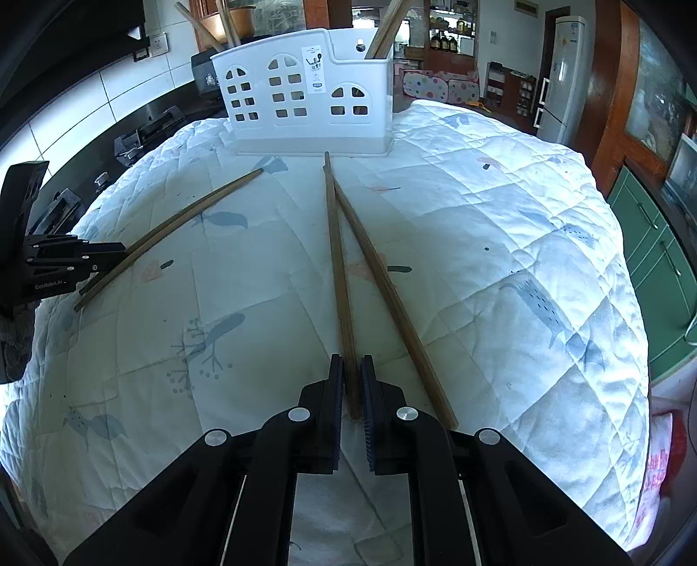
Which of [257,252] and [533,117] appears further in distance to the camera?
[533,117]

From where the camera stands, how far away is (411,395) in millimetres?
118

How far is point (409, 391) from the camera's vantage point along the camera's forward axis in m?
0.119

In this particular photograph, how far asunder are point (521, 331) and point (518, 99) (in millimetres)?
4372

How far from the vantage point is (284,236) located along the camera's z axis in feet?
0.614

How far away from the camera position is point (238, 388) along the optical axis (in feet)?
0.408

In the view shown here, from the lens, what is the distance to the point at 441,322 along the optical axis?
139 mm

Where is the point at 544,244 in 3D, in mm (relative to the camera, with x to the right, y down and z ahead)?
(156, -42, 168)

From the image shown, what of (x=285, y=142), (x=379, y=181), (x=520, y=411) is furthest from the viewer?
(x=285, y=142)

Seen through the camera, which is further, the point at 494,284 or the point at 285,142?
the point at 285,142

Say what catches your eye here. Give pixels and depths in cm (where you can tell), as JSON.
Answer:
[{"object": "fridge", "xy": [562, 73]}, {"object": "basket", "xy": [304, 91], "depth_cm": 20.3}]

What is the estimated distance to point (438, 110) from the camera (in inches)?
12.30

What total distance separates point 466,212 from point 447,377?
0.448 feet

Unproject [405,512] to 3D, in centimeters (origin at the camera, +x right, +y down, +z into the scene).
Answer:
(2.5, 9.3, 8.6)

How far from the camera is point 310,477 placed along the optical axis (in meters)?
0.098

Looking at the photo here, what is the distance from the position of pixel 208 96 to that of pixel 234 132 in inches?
31.56

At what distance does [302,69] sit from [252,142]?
0.117 meters

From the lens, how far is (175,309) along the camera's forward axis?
0.512ft
